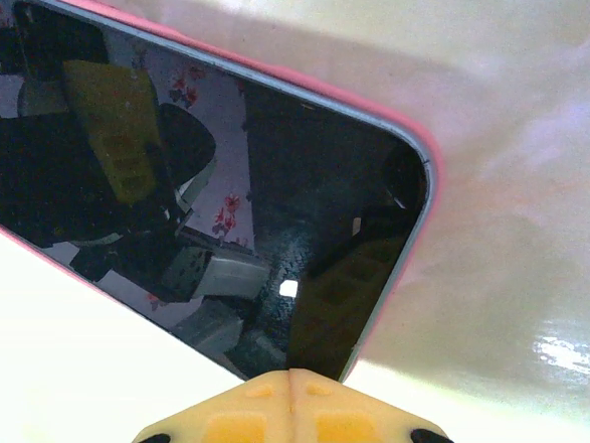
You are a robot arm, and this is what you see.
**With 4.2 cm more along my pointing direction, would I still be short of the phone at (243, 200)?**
no

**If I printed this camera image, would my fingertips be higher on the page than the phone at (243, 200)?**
no

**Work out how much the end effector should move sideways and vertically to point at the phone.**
left: 1.1 cm / up: 4.0 cm

